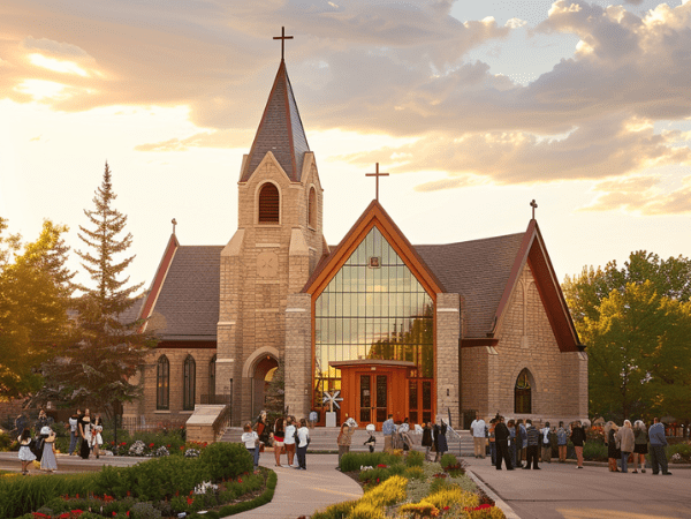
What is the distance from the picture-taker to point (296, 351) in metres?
40.0

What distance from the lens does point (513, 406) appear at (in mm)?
42176

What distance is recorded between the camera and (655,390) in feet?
168

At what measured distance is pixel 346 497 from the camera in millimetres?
17414

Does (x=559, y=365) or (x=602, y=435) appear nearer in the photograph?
(x=602, y=435)

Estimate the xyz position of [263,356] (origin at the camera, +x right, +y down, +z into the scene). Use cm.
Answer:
(-382, 452, 4347)

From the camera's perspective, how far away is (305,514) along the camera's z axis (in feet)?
47.9

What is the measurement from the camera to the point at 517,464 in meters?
29.1

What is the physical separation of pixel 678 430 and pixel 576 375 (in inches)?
1400

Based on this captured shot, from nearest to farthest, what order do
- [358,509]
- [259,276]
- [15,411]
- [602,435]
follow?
[358,509]
[602,435]
[259,276]
[15,411]

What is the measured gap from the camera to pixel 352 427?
32557 mm

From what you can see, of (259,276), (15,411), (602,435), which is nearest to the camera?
(602,435)

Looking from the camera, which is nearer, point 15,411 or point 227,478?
point 227,478

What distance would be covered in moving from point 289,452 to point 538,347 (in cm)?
2087

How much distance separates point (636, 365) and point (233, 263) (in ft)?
77.7

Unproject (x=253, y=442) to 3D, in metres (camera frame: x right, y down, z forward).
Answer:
(-2.33, 4.64, 23.77)

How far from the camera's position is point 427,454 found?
3166 cm

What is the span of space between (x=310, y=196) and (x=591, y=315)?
2454cm

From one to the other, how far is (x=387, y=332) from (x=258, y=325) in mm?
6287

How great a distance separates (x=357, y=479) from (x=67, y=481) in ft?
26.7

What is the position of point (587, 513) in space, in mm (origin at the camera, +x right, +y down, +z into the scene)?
(3942, 4141, 15616)

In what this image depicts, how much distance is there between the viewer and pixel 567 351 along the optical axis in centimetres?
4526

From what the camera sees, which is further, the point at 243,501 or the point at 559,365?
the point at 559,365
